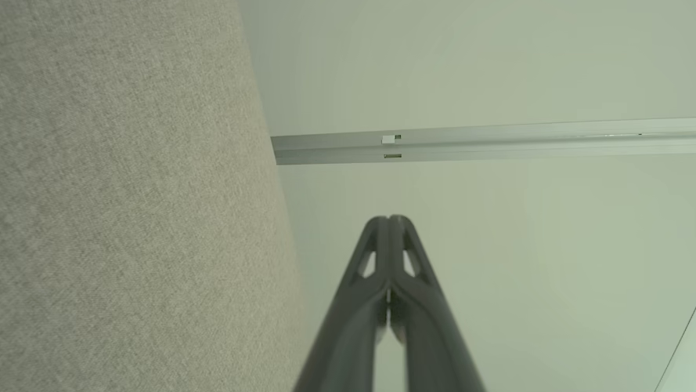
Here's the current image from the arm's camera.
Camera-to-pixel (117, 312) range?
0.184 m.

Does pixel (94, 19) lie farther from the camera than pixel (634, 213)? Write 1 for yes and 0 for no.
0

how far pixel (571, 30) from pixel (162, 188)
0.597 m.

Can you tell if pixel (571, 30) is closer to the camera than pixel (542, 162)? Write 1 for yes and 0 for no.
1

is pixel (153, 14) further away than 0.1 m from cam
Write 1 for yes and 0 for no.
1

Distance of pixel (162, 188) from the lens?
0.222 m.

